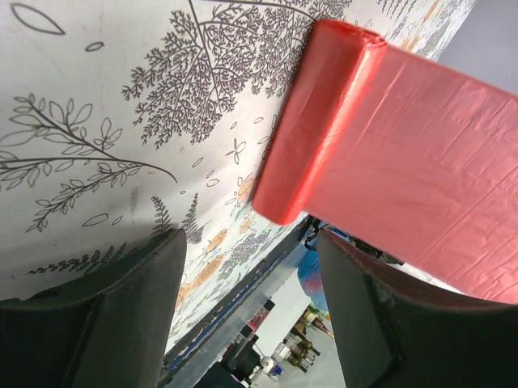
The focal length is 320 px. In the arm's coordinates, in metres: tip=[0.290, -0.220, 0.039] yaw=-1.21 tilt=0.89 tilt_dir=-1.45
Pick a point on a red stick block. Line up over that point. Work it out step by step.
Red stick block: pixel (409, 169)
Where the gripper would land: (208, 202)
Gap right in the picture ≈ 0.085 m
Gap up in the picture ≈ -0.003 m
Picture right, in the arm's axes = (cos(yaw), sin(yaw)) = (cos(-1.21), sin(-1.21)) = (0.353, -0.936)
Picture up, in the arm's axes = (-sin(yaw), cos(yaw)) = (0.936, 0.353)
Move = gap right * picture right + gap up * picture up = 0.085 * (0.353, -0.936) + (-0.003) * (0.936, 0.353) = (0.027, -0.081) m
Goal = tip + move = (0.290, -0.220) + (0.027, -0.081) = (0.317, -0.301) m
Distance to move = sqrt(0.027^2 + (-0.081)^2) = 0.085 m
Lined up before the move (within 0.02 m)? 0.085 >= 0.02, so no
